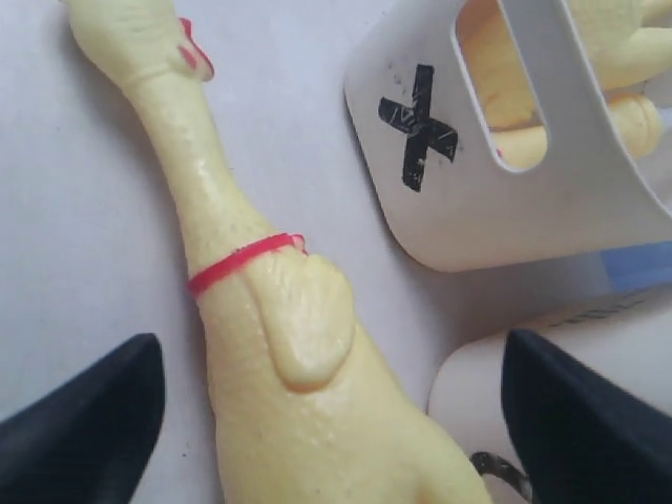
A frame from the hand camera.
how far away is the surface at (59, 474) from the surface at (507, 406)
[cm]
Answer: 8.9 cm
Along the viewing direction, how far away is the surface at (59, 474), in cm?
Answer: 7.7 cm
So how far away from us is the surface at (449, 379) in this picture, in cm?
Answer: 28.1 cm
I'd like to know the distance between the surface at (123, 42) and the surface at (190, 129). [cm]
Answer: 4.3 cm
